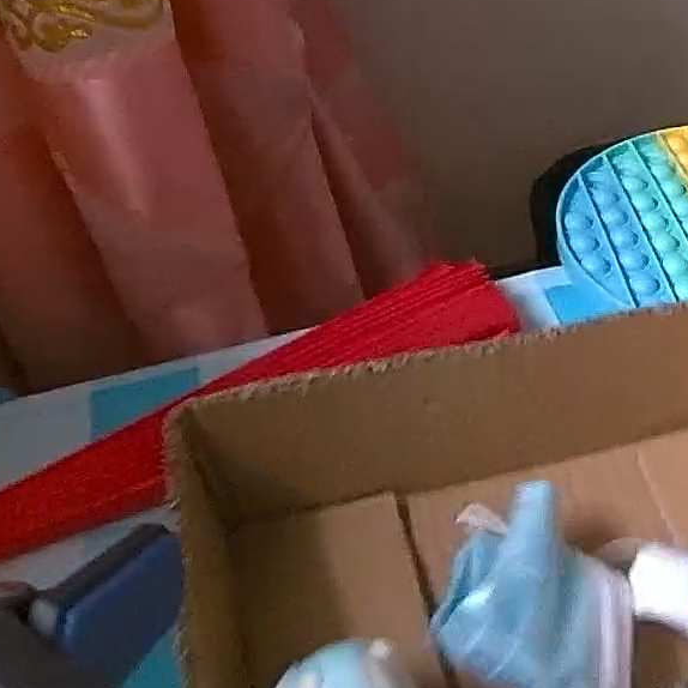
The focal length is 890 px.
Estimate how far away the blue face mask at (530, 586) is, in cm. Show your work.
True size ~ 5.7 cm
Edge pixels: (456, 557), (632, 627)
Size in pixels = sqrt((632 - 456)**2 + (627 - 557)**2) = 189 px
Distance from the camera = focal length * true size / size in pixels = 890 * 5.7 / 189 = 26.8 cm
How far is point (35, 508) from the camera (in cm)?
34.3
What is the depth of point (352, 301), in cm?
67.7
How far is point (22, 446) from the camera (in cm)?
38.6
